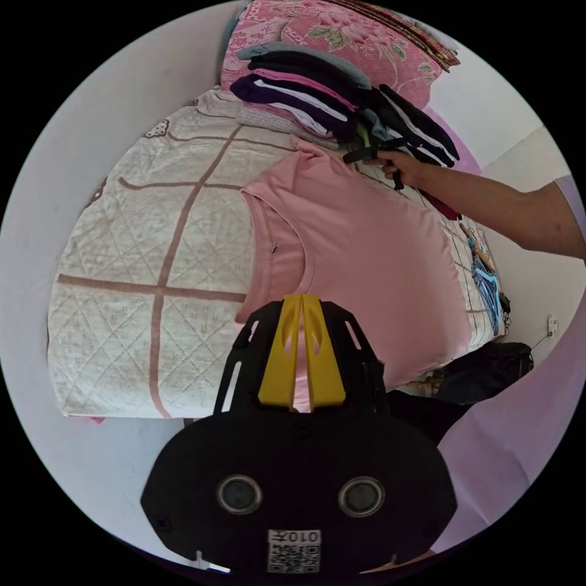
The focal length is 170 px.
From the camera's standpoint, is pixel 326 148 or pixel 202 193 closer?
pixel 202 193

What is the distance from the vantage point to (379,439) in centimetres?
4.1

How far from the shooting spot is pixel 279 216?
0.959 ft

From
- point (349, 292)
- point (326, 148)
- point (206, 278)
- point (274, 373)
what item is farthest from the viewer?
point (326, 148)

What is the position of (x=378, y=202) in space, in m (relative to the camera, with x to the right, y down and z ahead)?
(0.236, -0.270, 0.402)

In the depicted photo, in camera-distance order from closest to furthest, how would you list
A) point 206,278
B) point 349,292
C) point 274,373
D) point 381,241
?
point 274,373 → point 206,278 → point 349,292 → point 381,241

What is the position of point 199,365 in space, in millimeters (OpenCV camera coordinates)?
(-124, 88, 195)

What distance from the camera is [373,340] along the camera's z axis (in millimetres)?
286

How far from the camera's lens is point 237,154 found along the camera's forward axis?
305 millimetres

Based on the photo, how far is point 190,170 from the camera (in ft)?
0.85

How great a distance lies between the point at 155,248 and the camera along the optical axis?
206 mm

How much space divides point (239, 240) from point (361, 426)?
28.0cm

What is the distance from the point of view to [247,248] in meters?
0.26

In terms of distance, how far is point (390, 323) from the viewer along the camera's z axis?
12.19 inches

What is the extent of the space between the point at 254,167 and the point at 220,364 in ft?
1.29

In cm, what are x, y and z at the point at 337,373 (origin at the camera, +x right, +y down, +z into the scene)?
(1.9, 3.3, 7.0)

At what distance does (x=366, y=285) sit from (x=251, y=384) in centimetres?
29.6

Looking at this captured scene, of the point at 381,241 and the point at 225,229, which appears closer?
the point at 225,229

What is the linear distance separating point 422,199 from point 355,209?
1.825ft

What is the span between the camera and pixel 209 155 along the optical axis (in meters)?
0.28

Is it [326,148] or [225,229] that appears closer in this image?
[225,229]

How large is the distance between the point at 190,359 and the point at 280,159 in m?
0.46

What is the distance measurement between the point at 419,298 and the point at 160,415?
58.3 centimetres
